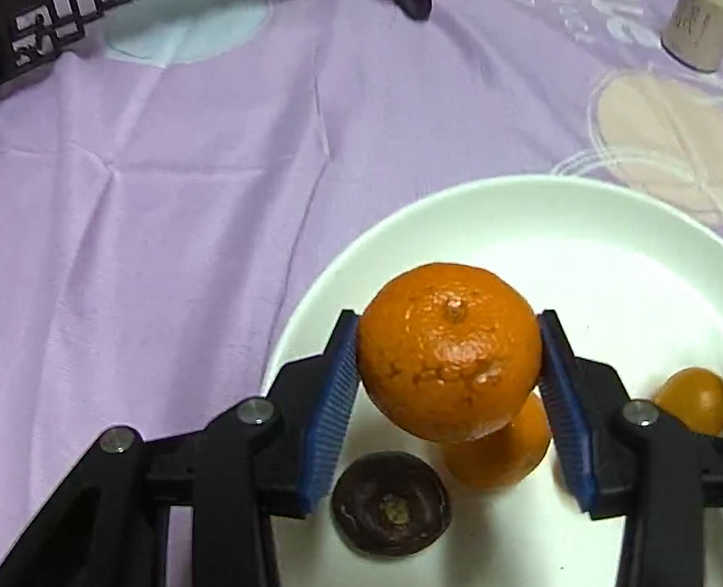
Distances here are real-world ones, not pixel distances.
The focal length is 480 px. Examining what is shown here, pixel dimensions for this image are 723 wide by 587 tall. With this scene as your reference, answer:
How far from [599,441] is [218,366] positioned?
0.16 metres

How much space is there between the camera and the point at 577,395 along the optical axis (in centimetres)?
7.9

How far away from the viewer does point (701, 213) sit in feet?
0.80

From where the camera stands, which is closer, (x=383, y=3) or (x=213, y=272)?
(x=213, y=272)

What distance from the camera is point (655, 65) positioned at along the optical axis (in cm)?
32.4

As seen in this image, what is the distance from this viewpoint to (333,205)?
0.797ft

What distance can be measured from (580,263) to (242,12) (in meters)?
0.33

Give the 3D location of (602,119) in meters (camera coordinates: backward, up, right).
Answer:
(-0.286, 0.117, 0.165)

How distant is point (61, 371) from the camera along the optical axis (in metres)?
0.19

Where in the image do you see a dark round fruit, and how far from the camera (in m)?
(392,504), 0.153 m

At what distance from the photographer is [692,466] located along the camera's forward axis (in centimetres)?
5.5

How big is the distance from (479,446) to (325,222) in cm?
13.4

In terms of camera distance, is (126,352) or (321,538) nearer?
(321,538)

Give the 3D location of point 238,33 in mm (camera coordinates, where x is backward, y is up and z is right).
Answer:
(-330, 197, -105)

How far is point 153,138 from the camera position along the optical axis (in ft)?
0.89

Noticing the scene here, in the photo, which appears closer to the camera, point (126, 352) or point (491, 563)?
point (491, 563)

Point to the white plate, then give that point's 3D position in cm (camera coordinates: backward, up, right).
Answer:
[603, 234], at (-21.6, 2.7, 12.0)

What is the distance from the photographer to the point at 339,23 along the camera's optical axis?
1.107 feet

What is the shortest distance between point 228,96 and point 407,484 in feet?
0.85
